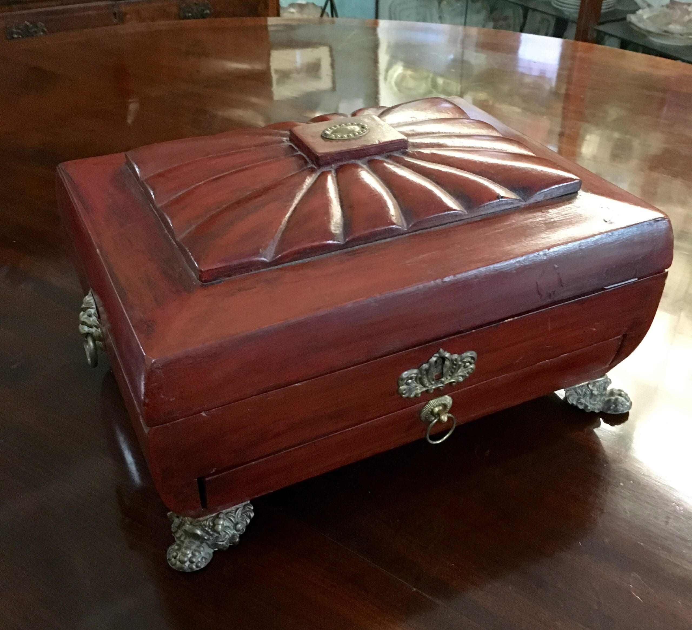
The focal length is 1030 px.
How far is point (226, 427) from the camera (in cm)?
47.7
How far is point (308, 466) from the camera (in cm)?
52.3
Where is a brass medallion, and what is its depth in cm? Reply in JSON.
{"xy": [345, 131], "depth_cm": 56.7}
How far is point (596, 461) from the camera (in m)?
0.563
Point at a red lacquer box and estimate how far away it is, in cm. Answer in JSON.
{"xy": [349, 293], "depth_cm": 47.8}
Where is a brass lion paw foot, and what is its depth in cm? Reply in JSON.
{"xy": [205, 536], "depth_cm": 50.5}
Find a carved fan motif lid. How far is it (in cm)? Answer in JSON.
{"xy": [334, 185], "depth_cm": 53.2}
